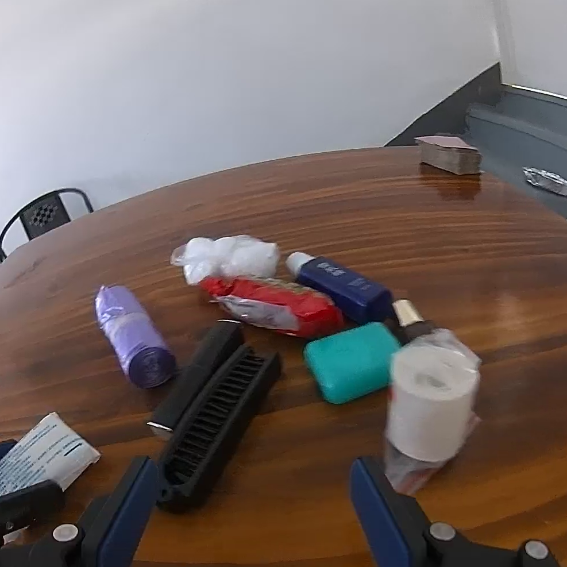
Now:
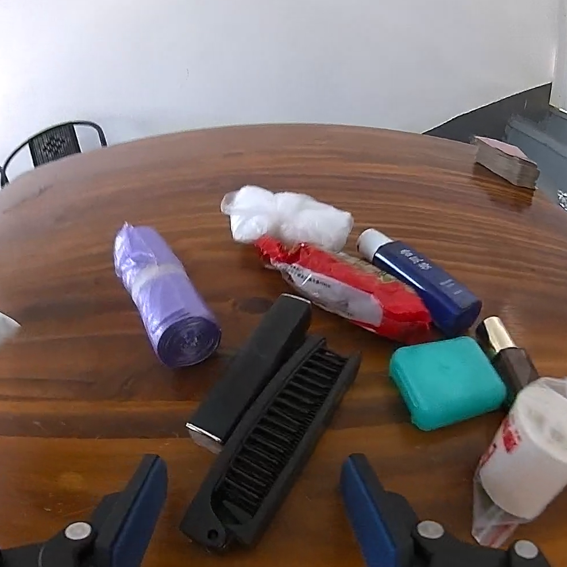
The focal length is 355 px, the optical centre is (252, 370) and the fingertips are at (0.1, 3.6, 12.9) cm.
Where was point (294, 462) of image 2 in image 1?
[222, 438]
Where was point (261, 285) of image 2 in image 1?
[211, 317]
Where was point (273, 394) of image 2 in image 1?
[208, 393]
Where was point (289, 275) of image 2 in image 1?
[225, 305]
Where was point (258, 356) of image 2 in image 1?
[198, 368]
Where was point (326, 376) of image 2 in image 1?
[249, 374]
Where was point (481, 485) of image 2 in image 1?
[388, 439]
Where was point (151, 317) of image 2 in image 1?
[122, 354]
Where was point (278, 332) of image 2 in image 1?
[213, 348]
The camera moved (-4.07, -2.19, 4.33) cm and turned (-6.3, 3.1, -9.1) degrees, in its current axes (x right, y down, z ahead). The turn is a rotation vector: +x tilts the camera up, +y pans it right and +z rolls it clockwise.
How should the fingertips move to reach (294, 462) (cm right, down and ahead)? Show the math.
Same point in image 1: (222, 438)
Lens distortion: small
Without the rotation = (222, 438) rotated by (6.3, -3.1, 9.1) degrees = (196, 392)
Disparity in x = 196 − 294 = -98 px
Pixels from centre = 196 − 252 = -56 px
Depth = (focal length × move right − pixels from centre × move ahead) ÷ disparity = (355 × (-4.07) − (-56) × 4.33) ÷ (-98) = (-1444.85 − (-242.48)) ÷ (-98) = -1202.37 ÷ (-98) = 12.3 cm
Right of the camera ≈ 1.5 cm
Down from the camera ≈ 3.3 cm
Offset = (right, down, depth) − fingertips = (1.5, 3.3, 12.3) − (0.1, 3.6, 12.9) = (1.4, -0.3, -0.6) cm
Between the fingers? yes
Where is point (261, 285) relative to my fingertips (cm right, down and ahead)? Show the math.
Same point in image 1: (211, 317)
Lens distortion: small
Without the rotation = (211, 317) rotated by (6.3, -3.1, 9.1) degrees = (203, 268)
Disparity in x = 203 − 261 = -58 px
Pixels from centre = 203 − 252 = -49 px
Depth = (focal length × move right − pixels from centre × move ahead) ÷ disparity = (355 × (-4.07) − (-49) × 4.33) ÷ (-58) = (-1444.85 − (-212.17)) ÷ (-58) = -1232.68 ÷ (-58) = 21.3 cm
Right of the camera = (x − centre x) × depth ÷ focal length = (261 − 252) × 21.3 ÷ 355 = 0.5 cm
Down from the camera = (y − centre y) × depth ÷ focal length = (285 − 370) × 21.3 ÷ 355 = -5.1 cm
Offset = (right, down, depth) − fingertips = (0.5, -5.1, 21.3) − (0.1, 3.6, 12.9) = (0.4, -8.7, 8.4) cm
Between the fingers? no
